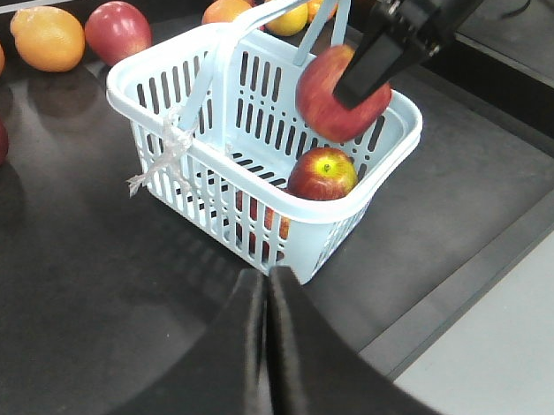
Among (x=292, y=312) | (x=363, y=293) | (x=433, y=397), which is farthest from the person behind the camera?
(x=363, y=293)

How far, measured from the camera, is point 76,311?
1.316 feet

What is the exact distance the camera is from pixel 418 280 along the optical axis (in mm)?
467

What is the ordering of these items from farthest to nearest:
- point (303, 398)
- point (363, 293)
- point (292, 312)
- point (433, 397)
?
1. point (363, 293)
2. point (433, 397)
3. point (292, 312)
4. point (303, 398)

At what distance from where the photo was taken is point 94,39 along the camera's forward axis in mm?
625

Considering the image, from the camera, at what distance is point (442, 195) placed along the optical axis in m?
0.558

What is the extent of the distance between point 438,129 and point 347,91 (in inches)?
14.45

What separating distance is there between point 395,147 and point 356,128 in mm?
49

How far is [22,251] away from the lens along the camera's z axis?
1.432 ft

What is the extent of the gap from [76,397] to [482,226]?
458 mm

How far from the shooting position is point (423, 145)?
0.623 metres

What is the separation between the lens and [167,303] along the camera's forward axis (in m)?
0.417

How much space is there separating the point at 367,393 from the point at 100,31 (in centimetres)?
67.5

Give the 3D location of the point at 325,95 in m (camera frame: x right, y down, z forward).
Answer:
(0.044, -0.102, 0.397)

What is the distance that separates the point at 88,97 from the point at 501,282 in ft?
1.893

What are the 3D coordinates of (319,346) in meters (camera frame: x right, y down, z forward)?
(0.007, 0.025, 0.079)

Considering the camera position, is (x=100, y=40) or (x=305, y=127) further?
(x=100, y=40)

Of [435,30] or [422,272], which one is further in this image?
[422,272]

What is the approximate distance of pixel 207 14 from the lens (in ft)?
2.272

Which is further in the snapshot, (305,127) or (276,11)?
(305,127)

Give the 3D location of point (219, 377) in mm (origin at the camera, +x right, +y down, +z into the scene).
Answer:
(-9, 26, 69)

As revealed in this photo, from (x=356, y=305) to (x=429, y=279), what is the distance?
90mm

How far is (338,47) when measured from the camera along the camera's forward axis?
402mm
